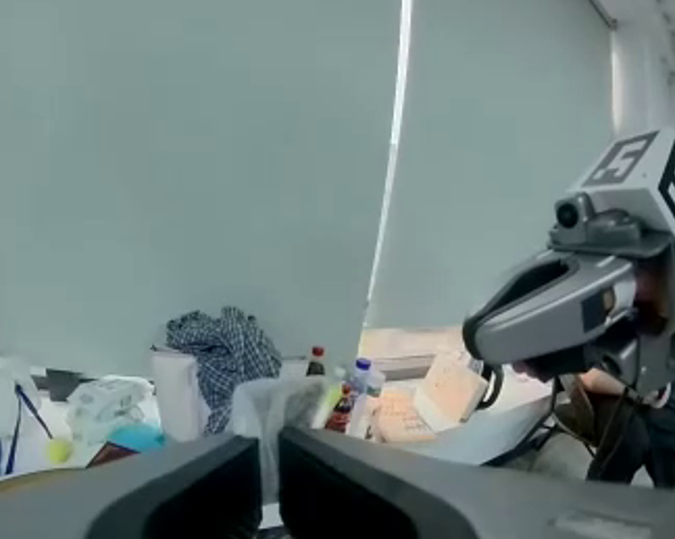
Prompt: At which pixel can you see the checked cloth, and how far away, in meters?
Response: (219, 344), 0.619 m

